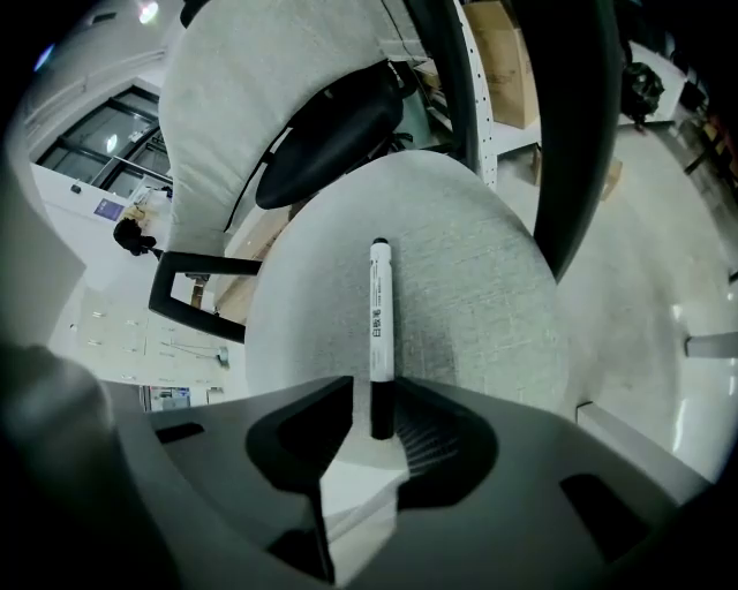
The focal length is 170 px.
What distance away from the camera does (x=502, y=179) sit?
56.2 centimetres

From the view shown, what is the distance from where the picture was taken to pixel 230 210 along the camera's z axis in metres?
0.295

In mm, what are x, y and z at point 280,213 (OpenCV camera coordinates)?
(-536, -468, 926)

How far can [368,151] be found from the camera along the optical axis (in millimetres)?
350

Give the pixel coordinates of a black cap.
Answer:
(382, 413)

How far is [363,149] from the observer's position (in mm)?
337

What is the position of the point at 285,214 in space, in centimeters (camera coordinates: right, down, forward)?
(-47.8, -43.3, 87.8)

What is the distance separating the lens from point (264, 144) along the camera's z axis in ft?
0.817

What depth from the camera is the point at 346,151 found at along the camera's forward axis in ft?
1.096

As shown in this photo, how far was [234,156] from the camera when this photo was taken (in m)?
0.229

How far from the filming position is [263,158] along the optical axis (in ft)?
0.921
